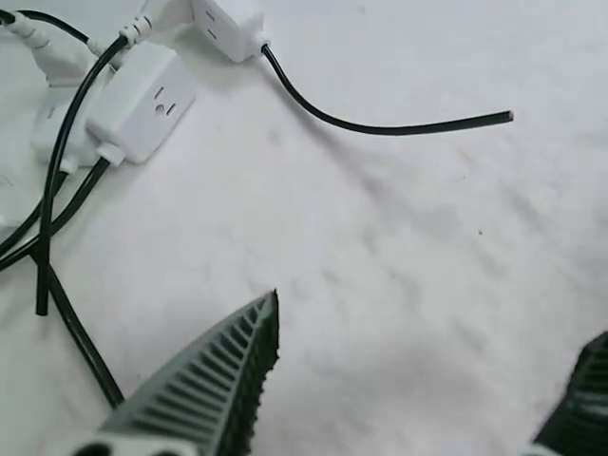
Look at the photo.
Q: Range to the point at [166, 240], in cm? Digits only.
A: 18.4
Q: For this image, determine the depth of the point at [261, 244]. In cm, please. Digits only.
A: 17.9
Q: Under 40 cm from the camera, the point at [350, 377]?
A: yes
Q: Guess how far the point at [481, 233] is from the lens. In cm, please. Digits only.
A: 17.3
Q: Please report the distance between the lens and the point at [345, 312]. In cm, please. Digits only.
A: 16.6
